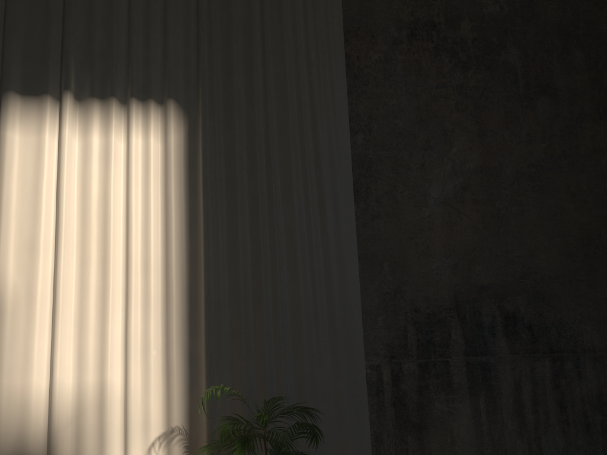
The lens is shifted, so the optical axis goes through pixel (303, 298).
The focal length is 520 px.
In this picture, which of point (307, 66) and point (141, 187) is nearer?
point (141, 187)

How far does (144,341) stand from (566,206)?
5.03m

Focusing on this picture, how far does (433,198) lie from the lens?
5946mm

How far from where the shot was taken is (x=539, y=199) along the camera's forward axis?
20.2 ft

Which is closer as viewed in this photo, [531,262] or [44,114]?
[44,114]

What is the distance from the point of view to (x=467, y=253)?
5.89m

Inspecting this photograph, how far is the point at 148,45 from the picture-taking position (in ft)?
18.3

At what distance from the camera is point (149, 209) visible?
17.2 ft

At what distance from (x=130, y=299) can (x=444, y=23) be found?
4.97 metres

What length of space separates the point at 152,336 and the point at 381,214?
2.78 m

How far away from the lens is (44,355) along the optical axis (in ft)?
16.1

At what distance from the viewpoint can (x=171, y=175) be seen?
533 cm

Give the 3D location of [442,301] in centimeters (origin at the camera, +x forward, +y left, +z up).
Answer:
(574, -153, -4)

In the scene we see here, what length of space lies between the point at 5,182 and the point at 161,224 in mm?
1517

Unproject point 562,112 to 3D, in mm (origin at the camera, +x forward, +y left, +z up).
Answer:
(6409, -3183, 2285)

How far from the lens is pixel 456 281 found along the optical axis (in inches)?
229

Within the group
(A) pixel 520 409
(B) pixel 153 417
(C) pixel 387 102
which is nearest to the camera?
(B) pixel 153 417

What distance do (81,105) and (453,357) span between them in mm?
4738

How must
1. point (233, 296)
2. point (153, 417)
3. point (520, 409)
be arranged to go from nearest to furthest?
point (153, 417), point (233, 296), point (520, 409)

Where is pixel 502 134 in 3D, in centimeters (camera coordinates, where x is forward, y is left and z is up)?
(623, -238, 196)

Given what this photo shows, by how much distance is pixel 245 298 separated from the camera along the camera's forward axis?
206 inches

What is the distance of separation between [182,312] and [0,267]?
173cm

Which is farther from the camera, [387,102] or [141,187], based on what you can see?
[387,102]
